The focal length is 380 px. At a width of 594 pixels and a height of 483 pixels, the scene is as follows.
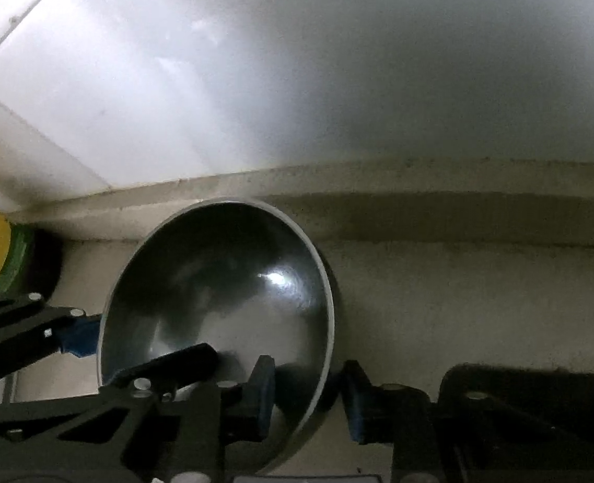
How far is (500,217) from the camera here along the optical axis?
0.144 metres

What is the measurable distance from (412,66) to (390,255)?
0.096m

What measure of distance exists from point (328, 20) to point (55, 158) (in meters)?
0.192

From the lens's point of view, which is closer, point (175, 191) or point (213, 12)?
point (213, 12)

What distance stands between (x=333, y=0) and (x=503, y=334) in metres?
0.140

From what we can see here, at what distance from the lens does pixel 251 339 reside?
0.158 m

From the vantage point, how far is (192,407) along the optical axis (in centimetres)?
8.1

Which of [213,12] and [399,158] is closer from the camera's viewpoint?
[213,12]

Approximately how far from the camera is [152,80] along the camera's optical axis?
0.444ft

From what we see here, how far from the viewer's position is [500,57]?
0.092m

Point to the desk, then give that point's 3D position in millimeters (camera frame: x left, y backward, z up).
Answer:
[510, 290], at (-92, -149, -20)

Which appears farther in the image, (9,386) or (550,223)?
(9,386)

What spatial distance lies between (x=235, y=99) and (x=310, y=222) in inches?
2.87

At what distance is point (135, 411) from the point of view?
7.5 centimetres

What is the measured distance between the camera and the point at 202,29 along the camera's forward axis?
0.109m

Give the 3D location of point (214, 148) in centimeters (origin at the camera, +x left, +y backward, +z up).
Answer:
(3.8, -17.2, 4.3)

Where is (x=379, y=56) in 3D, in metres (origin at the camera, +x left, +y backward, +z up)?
(-0.024, -0.107, 0.056)

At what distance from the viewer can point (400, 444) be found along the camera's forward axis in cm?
6.6
